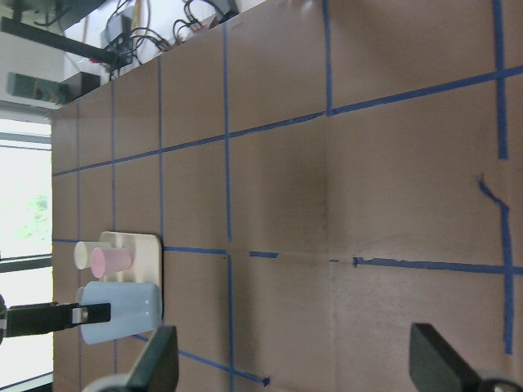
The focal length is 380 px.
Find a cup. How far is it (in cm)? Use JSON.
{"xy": [108, 260], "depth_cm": 95.8}
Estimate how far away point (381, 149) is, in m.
0.560
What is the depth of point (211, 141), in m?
0.813
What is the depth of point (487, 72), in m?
0.469
